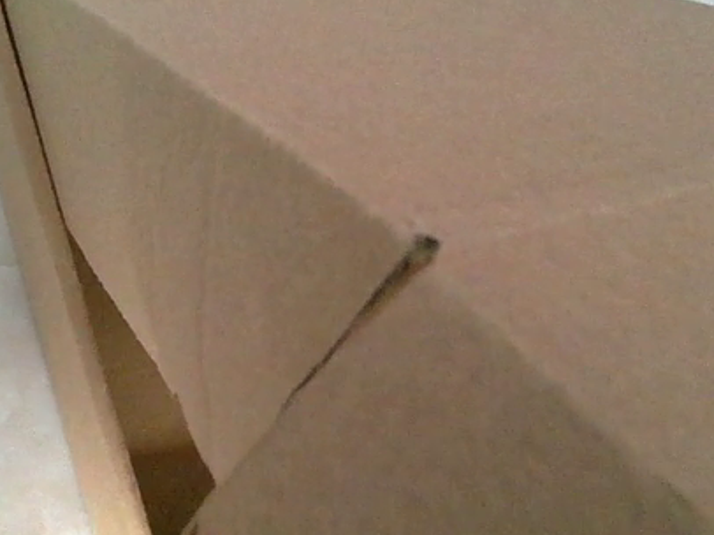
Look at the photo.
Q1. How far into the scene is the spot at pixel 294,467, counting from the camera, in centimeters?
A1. About 6.8 centimeters.

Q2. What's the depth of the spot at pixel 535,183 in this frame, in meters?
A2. About 0.075 meters.

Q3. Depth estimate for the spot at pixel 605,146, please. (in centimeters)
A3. About 8.7 centimeters.

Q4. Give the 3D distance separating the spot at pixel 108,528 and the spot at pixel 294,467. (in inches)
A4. About 4.5 inches.

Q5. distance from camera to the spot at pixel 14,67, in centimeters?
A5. About 15.2 centimeters.

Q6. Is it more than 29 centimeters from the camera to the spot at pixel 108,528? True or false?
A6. False.

